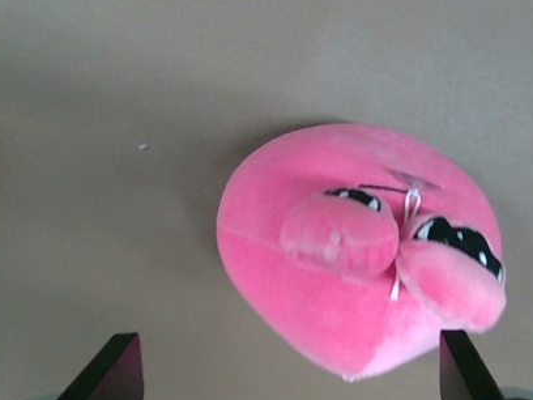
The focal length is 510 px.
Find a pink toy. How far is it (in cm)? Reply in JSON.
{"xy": [357, 238], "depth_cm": 21.6}
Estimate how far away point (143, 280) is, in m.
0.409
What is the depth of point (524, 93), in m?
0.388
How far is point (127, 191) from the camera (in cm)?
40.2
